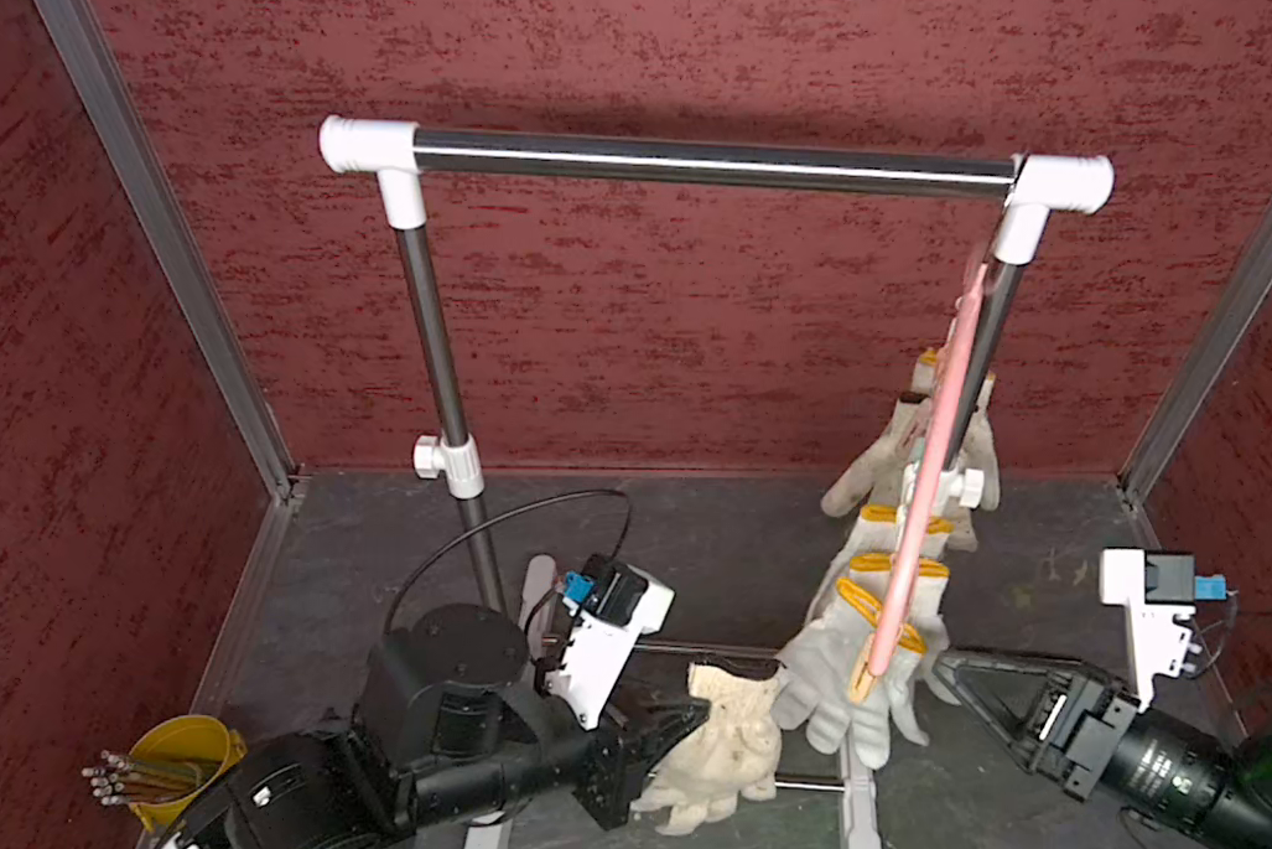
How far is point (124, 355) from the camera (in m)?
0.916
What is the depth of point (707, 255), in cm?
99.7
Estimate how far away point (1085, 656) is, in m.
1.057
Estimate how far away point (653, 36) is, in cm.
82.7
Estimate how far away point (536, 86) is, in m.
0.859
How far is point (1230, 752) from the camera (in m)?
0.465
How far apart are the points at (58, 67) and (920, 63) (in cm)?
79.5
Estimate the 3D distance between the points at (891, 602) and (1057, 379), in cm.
78.8
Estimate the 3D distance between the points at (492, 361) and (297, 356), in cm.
24.4
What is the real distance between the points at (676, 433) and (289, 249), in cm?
50.8
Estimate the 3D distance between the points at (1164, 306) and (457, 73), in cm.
82.9
